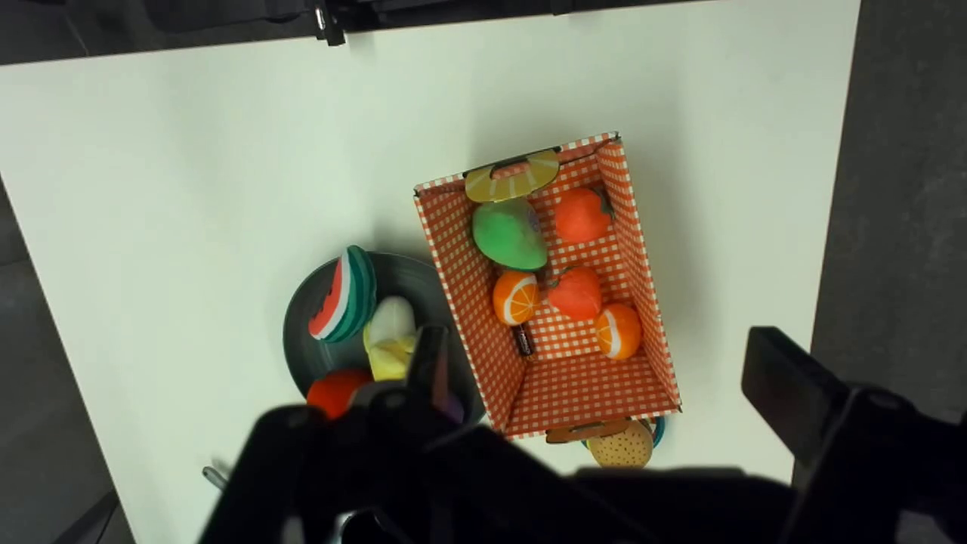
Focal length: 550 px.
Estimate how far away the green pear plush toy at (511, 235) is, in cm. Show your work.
Actual size ≈ 6.3 cm
Opposite edges: (474, 242), (539, 231)
Apparent size = sqrt((539 - 474)^2 + (242 - 231)^2) = 66 px
Depth = focal length * actual size / apparent size = 550 * 6.3 / 66 = 52.5 cm
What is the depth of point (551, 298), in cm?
55.5
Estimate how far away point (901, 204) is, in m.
1.206
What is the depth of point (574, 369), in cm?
59.0
